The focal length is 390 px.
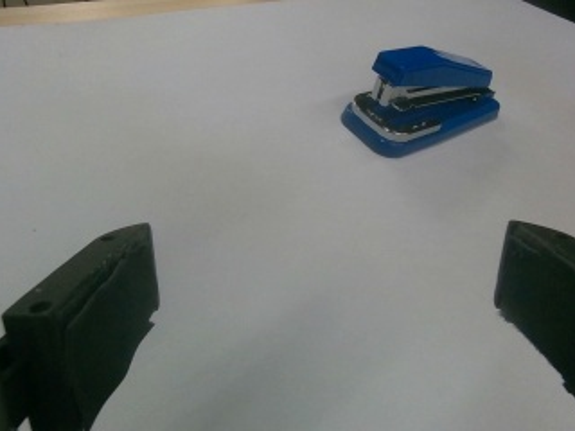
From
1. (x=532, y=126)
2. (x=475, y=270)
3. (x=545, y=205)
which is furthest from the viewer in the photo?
(x=532, y=126)

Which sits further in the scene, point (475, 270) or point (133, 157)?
point (133, 157)

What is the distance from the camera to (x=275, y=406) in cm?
14.9

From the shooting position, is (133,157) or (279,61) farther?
(279,61)

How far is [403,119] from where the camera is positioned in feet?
0.875

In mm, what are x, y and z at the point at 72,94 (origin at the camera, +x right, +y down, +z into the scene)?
(-147, -83, 265)

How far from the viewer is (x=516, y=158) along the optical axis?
28.4 centimetres

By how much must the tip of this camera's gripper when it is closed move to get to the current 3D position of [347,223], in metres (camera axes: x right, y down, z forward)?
(0.024, -0.003, 0.105)

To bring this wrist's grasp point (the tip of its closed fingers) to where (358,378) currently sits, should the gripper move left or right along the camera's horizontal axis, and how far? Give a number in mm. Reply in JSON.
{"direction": "right", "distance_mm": 20}

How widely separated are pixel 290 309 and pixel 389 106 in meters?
0.162

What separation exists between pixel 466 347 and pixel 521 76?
0.325 meters

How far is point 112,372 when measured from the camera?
0.238 feet

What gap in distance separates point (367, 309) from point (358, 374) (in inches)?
1.25

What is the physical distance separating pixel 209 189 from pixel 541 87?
0.345 m

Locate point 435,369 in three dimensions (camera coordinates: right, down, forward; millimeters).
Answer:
(64, 66, 168)

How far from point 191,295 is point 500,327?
14.7cm

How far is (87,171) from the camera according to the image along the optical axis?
21.8 centimetres

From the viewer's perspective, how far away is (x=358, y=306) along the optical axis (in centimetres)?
18.3

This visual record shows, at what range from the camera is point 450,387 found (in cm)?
16.3

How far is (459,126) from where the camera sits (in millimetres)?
287

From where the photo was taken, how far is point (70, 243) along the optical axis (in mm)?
185

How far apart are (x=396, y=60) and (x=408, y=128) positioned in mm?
46

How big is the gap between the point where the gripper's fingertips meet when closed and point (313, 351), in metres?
0.072

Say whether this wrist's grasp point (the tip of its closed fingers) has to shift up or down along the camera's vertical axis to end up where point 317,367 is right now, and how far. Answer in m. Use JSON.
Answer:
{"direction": "down", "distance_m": 0.055}

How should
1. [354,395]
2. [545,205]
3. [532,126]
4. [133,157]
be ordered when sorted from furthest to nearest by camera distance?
1. [532,126]
2. [545,205]
3. [133,157]
4. [354,395]

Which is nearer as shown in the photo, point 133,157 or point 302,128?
point 133,157

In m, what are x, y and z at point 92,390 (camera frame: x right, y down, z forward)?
(-0.034, 0.030, 0.067)
